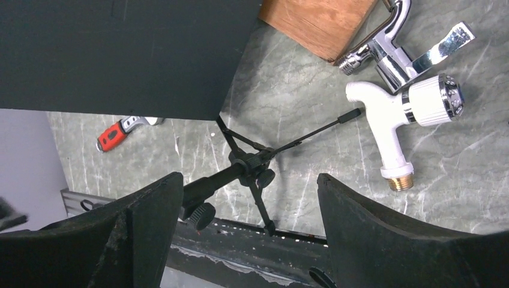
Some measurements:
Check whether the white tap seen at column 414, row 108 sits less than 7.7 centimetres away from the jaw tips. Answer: No
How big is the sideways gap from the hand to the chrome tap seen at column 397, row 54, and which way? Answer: 11.9 centimetres right
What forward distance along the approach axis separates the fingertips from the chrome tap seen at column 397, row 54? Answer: 11.1 centimetres
